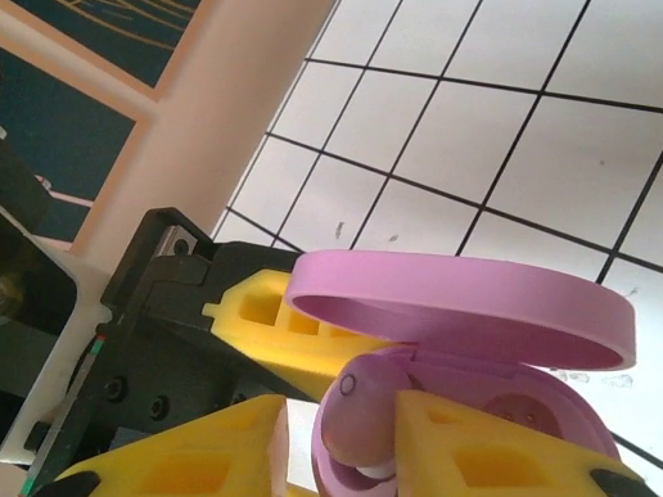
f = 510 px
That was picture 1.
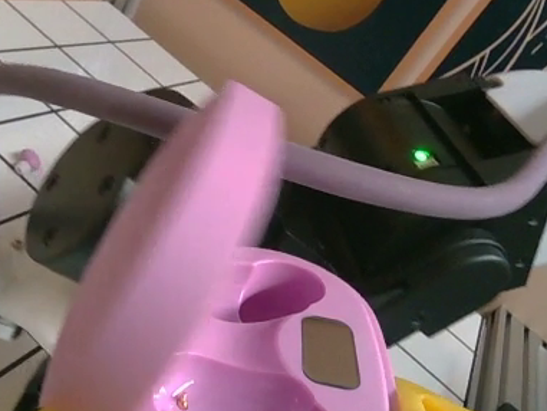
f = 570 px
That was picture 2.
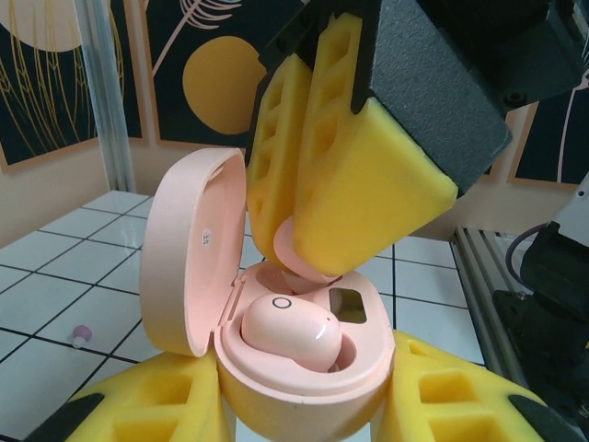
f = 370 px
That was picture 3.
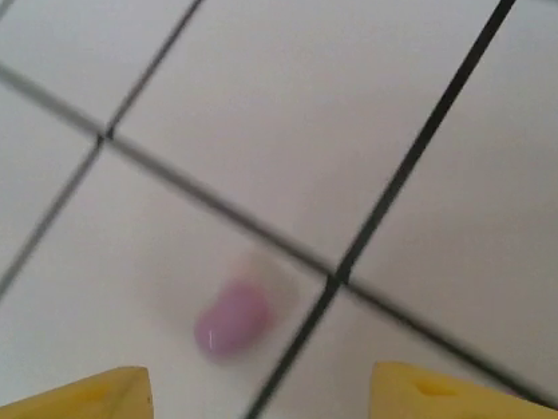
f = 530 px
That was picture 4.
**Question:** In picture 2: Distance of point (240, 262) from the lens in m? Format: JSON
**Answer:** {"result_m": 0.105}

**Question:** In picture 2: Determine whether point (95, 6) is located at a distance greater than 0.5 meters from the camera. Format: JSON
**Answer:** {"result": true}

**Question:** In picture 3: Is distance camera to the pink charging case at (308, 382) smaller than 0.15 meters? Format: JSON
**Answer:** {"result": true}

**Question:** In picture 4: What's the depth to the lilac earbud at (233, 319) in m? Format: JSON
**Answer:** {"result_m": 0.146}

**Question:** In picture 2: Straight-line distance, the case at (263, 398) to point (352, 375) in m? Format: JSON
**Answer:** {"result_m": 0.013}

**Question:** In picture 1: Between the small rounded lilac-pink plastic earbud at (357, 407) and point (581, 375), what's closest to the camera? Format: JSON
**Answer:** {"result": "small rounded lilac-pink plastic earbud at (357, 407)"}

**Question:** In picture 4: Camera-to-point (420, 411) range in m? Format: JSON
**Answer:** {"result_m": 0.073}

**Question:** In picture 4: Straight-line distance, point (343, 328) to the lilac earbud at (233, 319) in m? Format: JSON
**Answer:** {"result_m": 0.030}

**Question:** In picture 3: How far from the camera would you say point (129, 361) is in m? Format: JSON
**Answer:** {"result_m": 0.382}

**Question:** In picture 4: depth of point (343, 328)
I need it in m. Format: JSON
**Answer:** {"result_m": 0.138}

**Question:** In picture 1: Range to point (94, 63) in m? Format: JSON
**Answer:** {"result_m": 0.532}

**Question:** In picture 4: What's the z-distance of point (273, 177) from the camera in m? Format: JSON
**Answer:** {"result_m": 0.159}

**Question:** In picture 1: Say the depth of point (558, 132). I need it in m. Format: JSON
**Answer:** {"result_m": 0.368}

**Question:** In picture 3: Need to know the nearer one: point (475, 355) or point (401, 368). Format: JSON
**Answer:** {"result": "point (401, 368)"}

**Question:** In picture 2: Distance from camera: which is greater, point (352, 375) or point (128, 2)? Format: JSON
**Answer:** {"result": "point (128, 2)"}

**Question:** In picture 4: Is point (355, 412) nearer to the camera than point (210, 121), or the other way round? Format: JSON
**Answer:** {"result": "point (355, 412)"}

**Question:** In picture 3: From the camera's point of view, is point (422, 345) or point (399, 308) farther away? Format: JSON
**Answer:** {"result": "point (399, 308)"}

